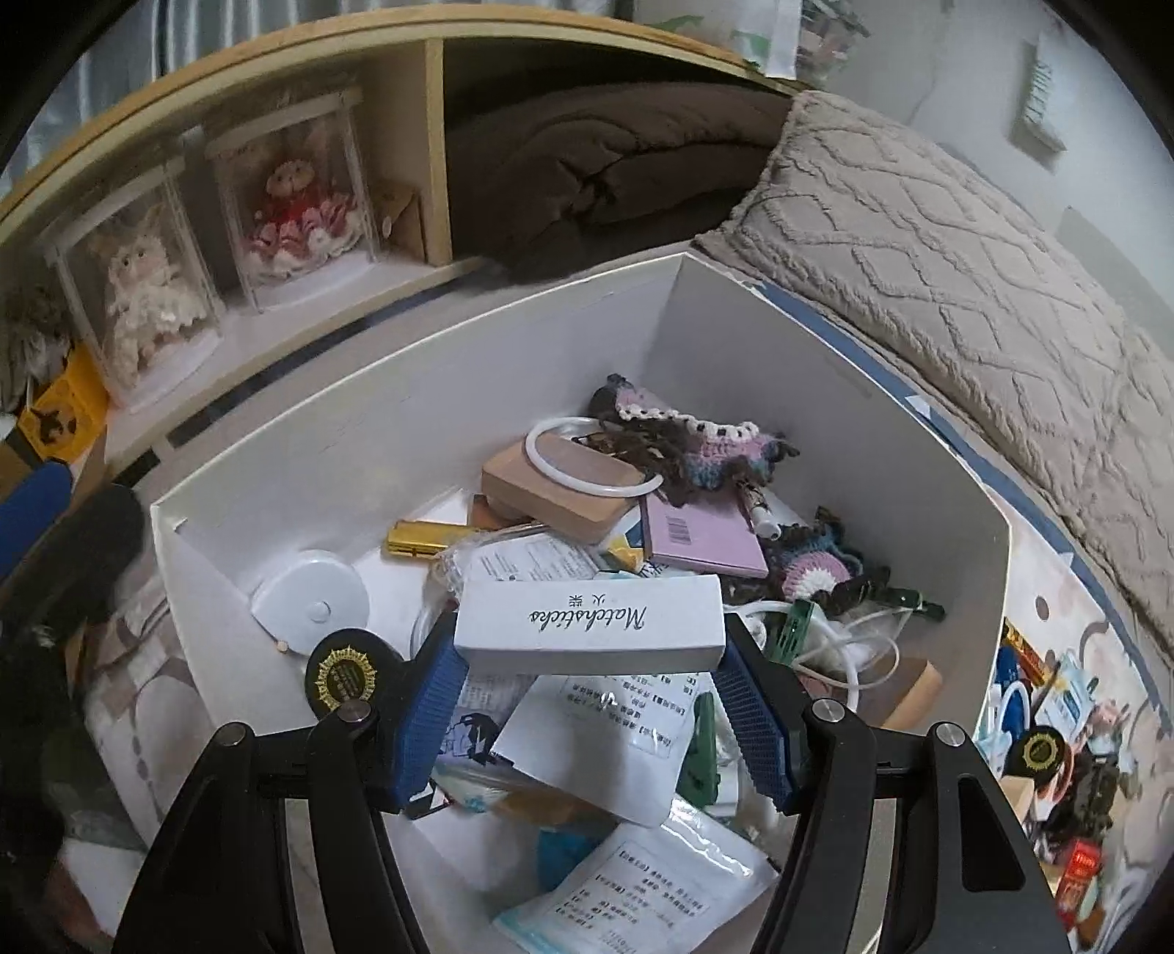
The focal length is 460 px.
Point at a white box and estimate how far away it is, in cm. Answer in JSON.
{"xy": [601, 627], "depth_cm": 10.1}
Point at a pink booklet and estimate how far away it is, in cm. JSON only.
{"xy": [706, 534], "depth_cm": 23.6}
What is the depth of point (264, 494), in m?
0.144
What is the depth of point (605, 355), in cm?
27.2
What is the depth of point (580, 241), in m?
0.421
